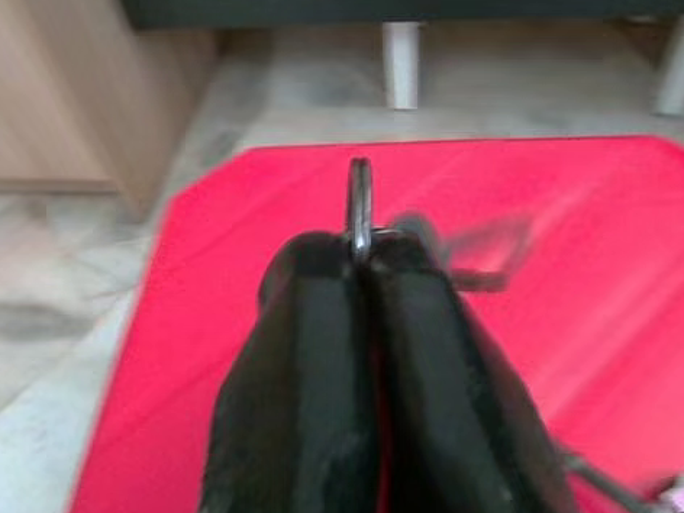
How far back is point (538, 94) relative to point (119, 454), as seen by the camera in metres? Approx. 0.734 m.
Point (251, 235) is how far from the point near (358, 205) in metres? Approx. 0.155 m.
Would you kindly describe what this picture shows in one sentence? A black two-fingered gripper holds a thin, shiny metallic item above a bright red surface, with a pale floor and a light wood-coloured panel behind it.
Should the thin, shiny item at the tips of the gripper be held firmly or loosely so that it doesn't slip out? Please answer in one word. Firmly
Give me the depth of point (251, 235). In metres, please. Approx. 0.249 m.
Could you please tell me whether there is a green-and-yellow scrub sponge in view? No, there is no green-and-yellow scrub sponge in view.
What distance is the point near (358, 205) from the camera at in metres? Approx. 0.100 m.
